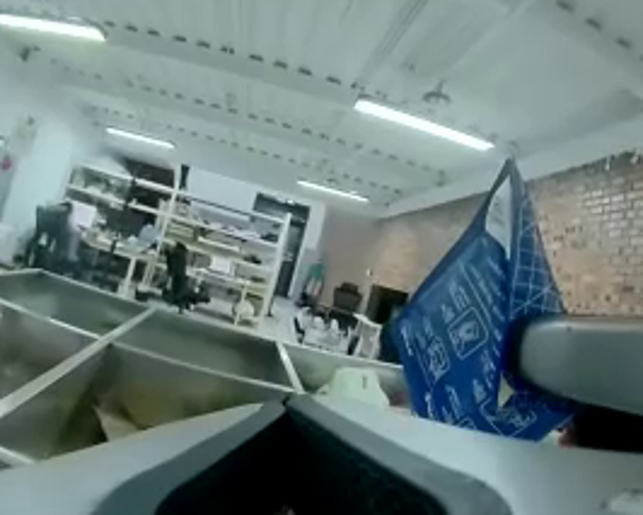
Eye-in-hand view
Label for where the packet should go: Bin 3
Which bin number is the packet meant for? The packet is meant for bin 3.
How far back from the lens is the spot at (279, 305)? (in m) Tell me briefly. Depth: 4.39 m.
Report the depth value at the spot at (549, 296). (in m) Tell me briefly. That's 0.12 m.
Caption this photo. A gripper holds a blue patterned packet near divided bins in a workshop-like room.
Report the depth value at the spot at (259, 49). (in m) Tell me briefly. It's 2.67 m away.
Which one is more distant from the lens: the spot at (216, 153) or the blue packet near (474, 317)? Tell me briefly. The spot at (216, 153) is further away.
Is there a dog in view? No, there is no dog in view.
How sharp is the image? Soft and somewhat blurry
